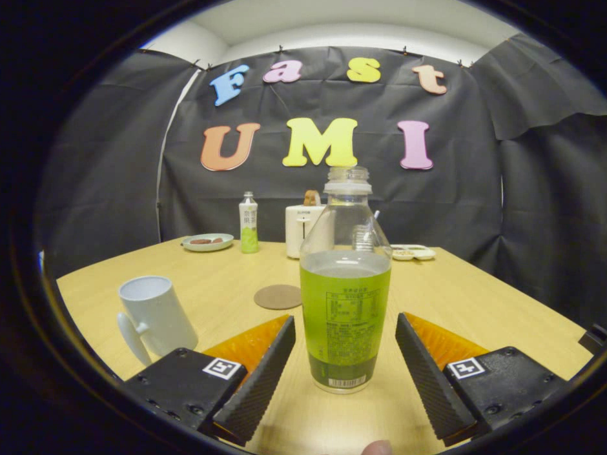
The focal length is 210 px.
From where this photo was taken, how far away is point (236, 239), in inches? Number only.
37.2
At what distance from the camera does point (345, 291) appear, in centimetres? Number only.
10.8
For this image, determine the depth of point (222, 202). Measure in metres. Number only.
0.941
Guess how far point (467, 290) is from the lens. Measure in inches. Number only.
11.7
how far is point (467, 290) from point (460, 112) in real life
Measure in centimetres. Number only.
93.7
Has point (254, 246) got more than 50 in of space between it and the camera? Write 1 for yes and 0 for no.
0
